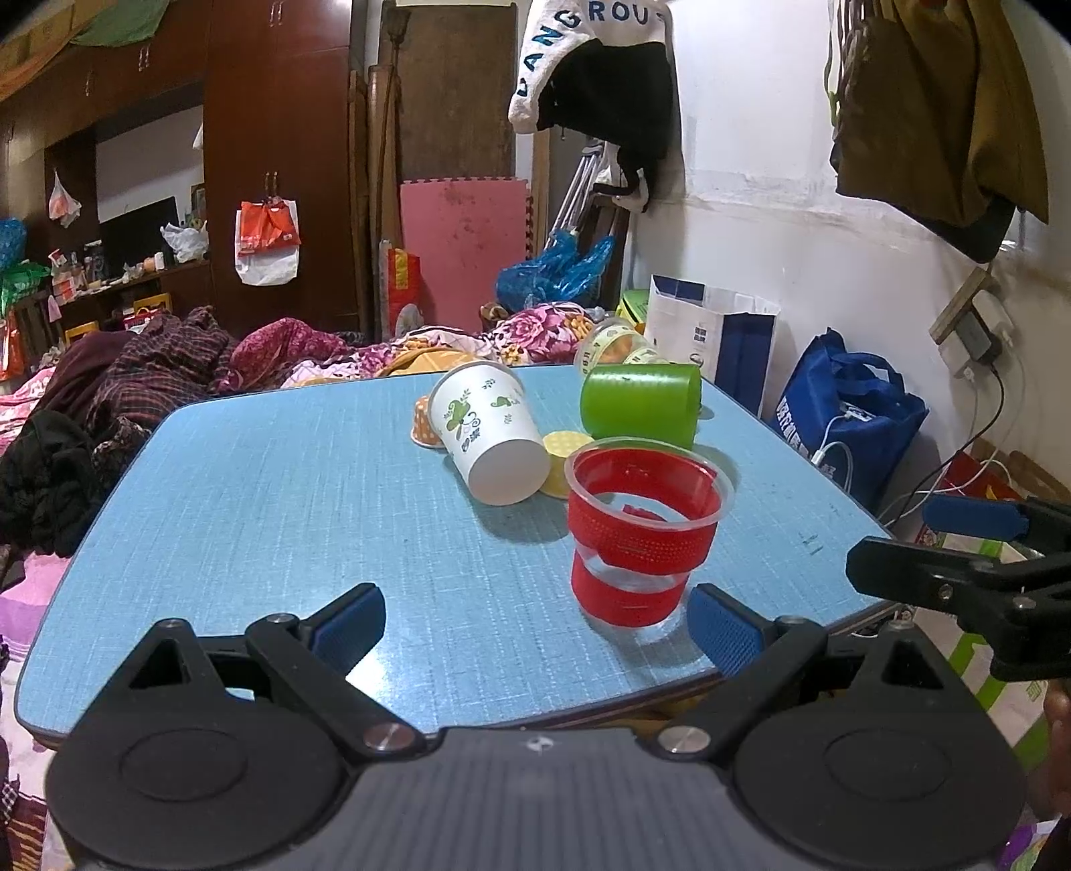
1. How wide is the white paper cup where the fingers would close on it?
2.2 in
2. how long the white paper cup is?
3.8 in
3. i need the depth for the blue tabletop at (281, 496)
12.2 in
